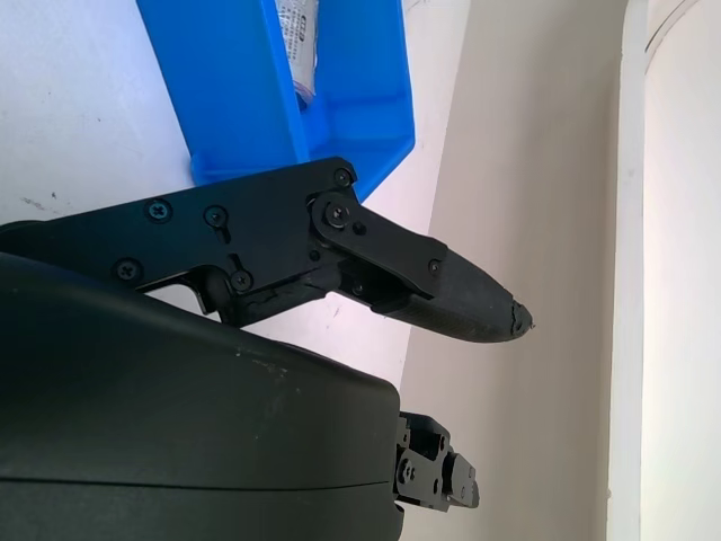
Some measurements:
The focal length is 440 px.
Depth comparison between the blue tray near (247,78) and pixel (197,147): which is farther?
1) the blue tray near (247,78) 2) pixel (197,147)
2
